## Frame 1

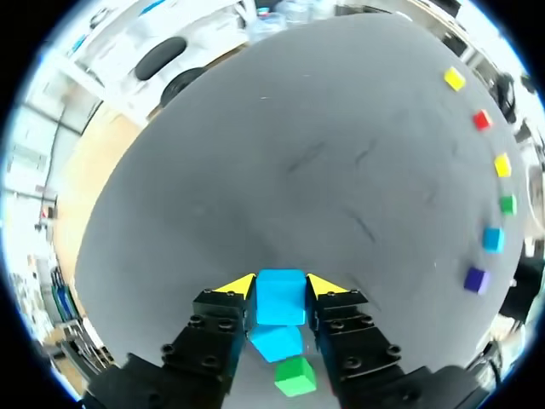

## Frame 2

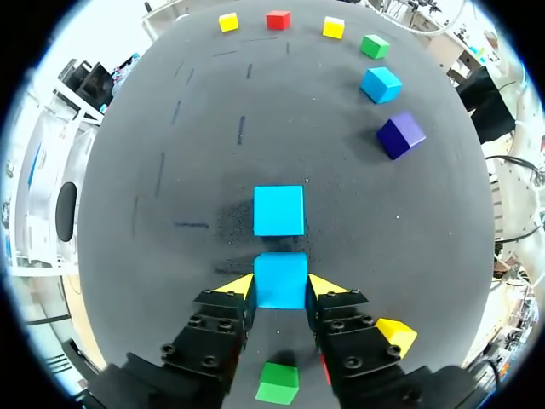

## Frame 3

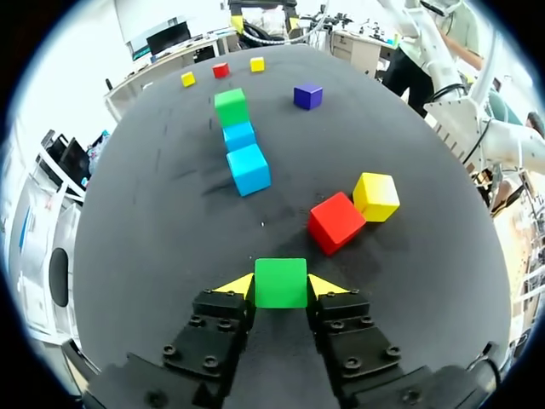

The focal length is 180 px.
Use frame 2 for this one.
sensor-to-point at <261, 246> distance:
133 millimetres
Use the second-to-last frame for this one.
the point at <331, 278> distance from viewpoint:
127 millimetres
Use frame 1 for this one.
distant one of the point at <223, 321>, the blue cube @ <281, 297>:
the blue cube @ <281, 297>
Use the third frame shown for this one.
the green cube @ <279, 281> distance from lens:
96 millimetres
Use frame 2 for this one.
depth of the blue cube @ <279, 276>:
94 millimetres
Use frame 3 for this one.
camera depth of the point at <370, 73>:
1393 millimetres
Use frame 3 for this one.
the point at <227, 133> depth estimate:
165 millimetres
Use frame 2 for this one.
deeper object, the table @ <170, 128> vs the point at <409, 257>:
the table @ <170, 128>
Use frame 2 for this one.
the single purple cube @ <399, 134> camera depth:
114 millimetres
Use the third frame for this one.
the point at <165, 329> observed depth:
105 millimetres
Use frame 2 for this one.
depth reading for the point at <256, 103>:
154 millimetres
